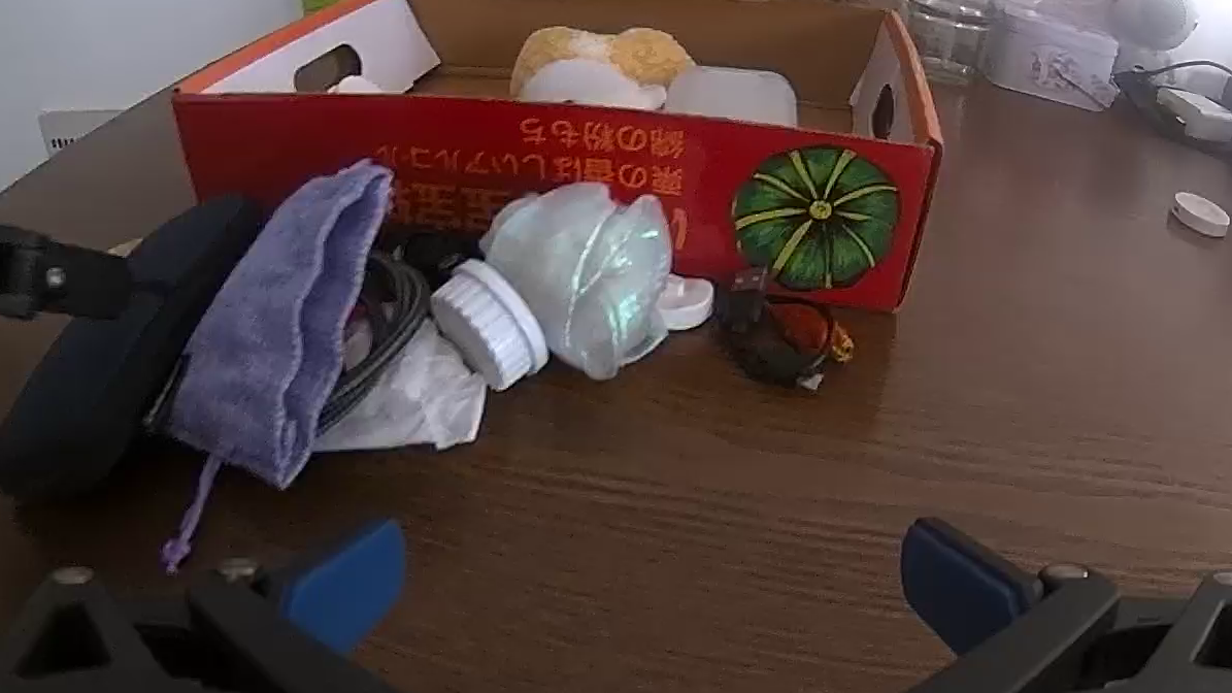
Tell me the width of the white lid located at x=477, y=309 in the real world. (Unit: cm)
3.8 centimetres

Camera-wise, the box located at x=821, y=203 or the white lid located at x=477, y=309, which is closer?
the white lid

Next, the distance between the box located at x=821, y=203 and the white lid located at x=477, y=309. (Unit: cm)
12.3 centimetres

